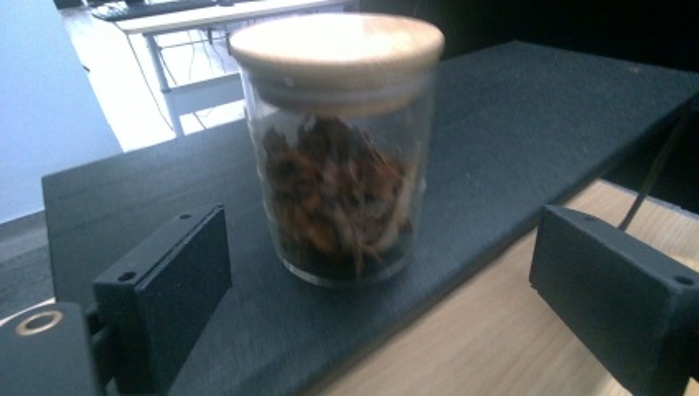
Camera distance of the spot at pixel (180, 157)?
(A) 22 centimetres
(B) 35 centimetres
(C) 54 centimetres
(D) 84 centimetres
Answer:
(A)
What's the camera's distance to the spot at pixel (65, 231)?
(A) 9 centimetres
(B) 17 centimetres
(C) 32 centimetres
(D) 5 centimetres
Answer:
(B)
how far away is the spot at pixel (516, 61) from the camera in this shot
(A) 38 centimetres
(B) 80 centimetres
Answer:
(A)
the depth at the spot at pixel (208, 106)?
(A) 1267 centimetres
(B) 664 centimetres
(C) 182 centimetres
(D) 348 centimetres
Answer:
(C)
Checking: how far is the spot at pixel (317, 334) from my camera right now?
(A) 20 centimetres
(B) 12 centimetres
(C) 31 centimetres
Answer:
(B)
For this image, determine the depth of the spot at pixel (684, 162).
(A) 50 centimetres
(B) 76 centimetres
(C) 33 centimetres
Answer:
(A)
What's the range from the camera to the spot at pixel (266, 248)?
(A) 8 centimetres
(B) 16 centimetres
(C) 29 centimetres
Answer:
(B)
